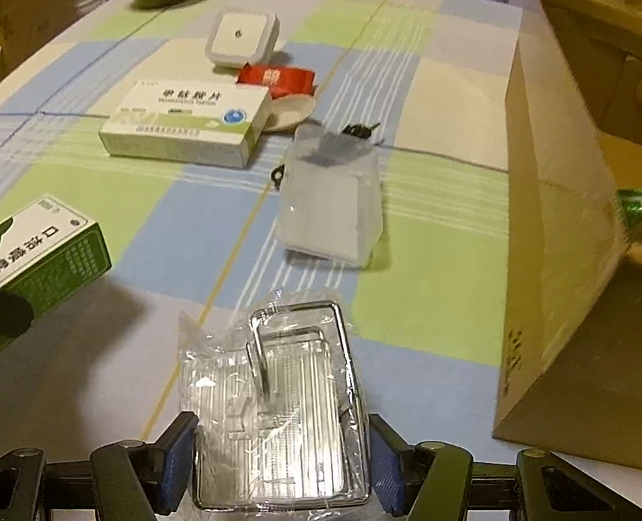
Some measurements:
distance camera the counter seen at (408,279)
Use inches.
Roughly 10.6 in.
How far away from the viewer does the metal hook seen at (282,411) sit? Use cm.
About 13.9 cm from the camera.
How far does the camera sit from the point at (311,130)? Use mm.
Approximately 335 mm.
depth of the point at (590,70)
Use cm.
It's roughly 35.4 cm from the lens.
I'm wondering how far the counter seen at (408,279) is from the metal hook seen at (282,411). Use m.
0.149 m or so.
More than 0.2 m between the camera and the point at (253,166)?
Yep.
